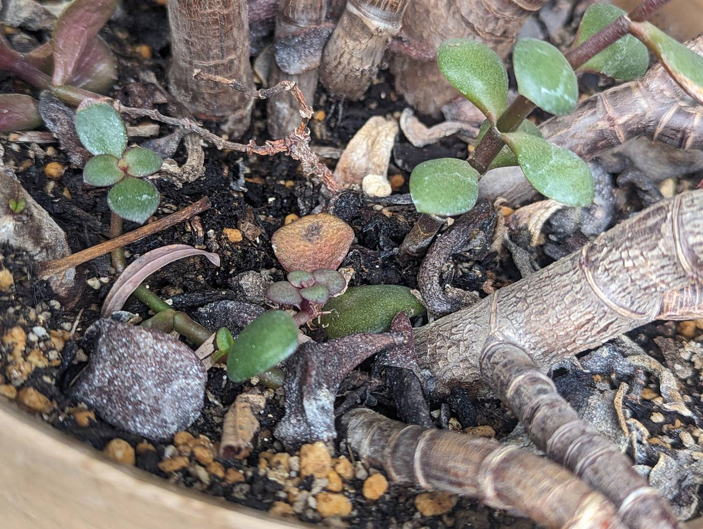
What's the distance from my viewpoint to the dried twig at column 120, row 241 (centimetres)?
Approximately 16.4cm.

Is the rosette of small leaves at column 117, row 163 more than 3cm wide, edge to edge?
No.

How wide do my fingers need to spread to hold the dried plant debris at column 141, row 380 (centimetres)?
Approximately 2.2cm.

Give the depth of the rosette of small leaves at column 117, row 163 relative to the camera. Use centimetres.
Approximately 15.7cm.

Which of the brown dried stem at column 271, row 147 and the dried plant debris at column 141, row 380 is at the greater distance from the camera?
The brown dried stem.

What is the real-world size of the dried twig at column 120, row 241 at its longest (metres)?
Approximately 0.036m.

